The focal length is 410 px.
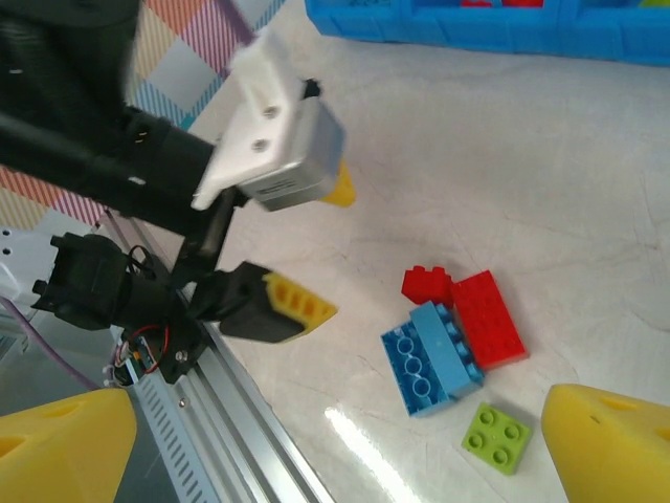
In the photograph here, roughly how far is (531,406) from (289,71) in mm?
249

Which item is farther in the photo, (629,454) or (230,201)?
(230,201)

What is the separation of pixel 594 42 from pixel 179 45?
23.59 inches

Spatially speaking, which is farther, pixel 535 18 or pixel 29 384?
pixel 29 384

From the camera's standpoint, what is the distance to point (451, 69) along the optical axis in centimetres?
41.5

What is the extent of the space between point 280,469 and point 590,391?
0.320 metres

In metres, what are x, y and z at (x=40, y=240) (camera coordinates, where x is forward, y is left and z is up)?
(0.383, 0.272, 0.012)

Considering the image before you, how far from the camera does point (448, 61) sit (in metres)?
0.422

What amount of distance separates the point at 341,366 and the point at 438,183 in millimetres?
183

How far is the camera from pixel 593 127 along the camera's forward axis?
31.5cm

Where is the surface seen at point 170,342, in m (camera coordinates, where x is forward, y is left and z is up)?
(0.473, 0.185, -0.103)

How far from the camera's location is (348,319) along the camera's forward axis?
368 millimetres

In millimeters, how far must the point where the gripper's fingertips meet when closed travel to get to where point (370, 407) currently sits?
250

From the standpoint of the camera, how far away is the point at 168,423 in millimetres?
437

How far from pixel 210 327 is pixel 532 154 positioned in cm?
36.3

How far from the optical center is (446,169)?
37.2 cm

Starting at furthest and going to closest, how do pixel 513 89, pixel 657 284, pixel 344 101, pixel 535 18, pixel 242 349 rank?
pixel 344 101 → pixel 242 349 → pixel 513 89 → pixel 535 18 → pixel 657 284

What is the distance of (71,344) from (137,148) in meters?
0.536

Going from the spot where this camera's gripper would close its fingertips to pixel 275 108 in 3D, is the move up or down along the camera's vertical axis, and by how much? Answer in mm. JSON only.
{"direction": "up", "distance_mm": 98}

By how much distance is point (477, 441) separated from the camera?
0.258 m

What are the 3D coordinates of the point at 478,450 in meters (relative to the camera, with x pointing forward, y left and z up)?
(0.255, -0.093, -0.123)

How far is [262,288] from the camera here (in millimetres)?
210

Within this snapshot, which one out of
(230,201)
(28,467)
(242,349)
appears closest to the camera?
(28,467)

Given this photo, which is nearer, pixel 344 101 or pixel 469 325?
pixel 469 325

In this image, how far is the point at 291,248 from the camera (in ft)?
1.442

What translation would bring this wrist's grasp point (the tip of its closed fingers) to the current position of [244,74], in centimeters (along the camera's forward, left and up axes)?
(8.1, 3.8, 11.0)

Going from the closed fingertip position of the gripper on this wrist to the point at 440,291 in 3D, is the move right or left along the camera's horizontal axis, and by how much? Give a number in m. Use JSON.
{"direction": "right", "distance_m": 0.078}
